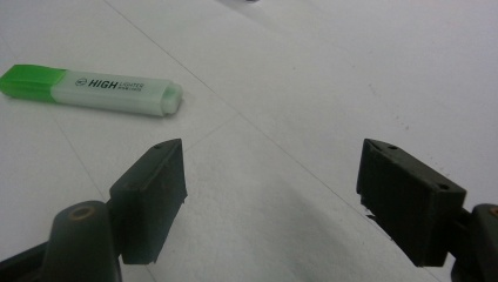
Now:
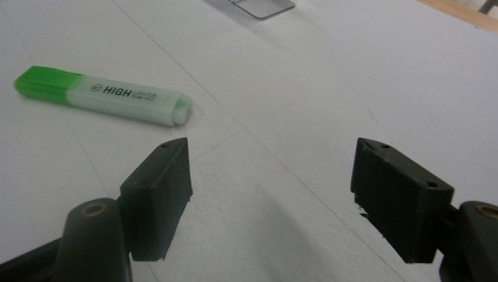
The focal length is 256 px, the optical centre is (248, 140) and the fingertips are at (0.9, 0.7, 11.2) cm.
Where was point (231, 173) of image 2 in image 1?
[227, 160]
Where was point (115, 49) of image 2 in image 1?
[101, 43]
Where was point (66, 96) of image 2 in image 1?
[50, 93]
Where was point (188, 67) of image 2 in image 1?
[177, 55]
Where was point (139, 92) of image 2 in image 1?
[125, 83]
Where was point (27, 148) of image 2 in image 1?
[14, 149]
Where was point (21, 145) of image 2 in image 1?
[8, 146]
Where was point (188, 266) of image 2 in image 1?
[185, 260]
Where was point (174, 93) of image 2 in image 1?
[162, 81]
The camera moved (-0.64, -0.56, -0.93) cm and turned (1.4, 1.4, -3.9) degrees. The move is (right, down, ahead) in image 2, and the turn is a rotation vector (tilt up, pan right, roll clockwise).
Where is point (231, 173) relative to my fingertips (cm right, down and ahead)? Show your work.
In image 1: (227, 160)
Lens distortion: small
With the camera's turn undone = (227, 160) rotated by (-1.4, -1.4, 3.9) degrees = (219, 165)
Parallax in x = 219 - 231 = -12 px
Pixels from centre = 219 - 248 = -29 px
Depth = (focal length · move right - pixels from centre · move ahead) / parallax = (256 · (-0.64) - (-29) · (-0.93)) / (-12) = (-163.84 - 26.97) / (-12) = -190.81 / (-12) = 15.9 cm
Right of the camera = (x - centre x) · depth / focal length = (231 - 248) · 15.9 / 256 = -1.1 cm
Down from the camera = (y - centre y) · depth / focal length = (173 - 140) · 15.9 / 256 = 2.0 cm
Offset = (right, down, depth) - fingertips = (-1.1, 2.0, 15.9) - (0.9, 0.7, 11.2) = (-2.0, 1.3, 4.7) cm
Would the fingertips close on that exact spot? no
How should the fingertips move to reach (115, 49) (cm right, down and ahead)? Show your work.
In image 1: (101, 43)
Lens distortion: small
With the camera's turn undone = (101, 43) rotated by (-1.4, -1.4, 3.9) degrees = (101, 39)
Parallax in x = 101 - 115 = -14 px
Pixels from centre = 101 - 248 = -147 px
Depth = (focal length · move right - pixels from centre · move ahead) / parallax = (256 · (-0.64) - (-147) · (-0.93)) / (-14) = (-163.84 - 136.71) / (-14) = -300.55 / (-14) = 21.5 cm
Right of the camera = (x - centre x) · depth / focal length = (115 - 248) · 21.5 / 256 = -11.2 cm
Down from the camera = (y - centre y) · depth / focal length = (49 - 140) · 21.5 / 256 = -7.6 cm
Offset = (right, down, depth) - fingertips = (-11.2, -7.6, 21.5) - (0.9, 0.7, 11.2) = (-12.1, -8.3, 10.3) cm
Would the fingertips close on that exact spot? no
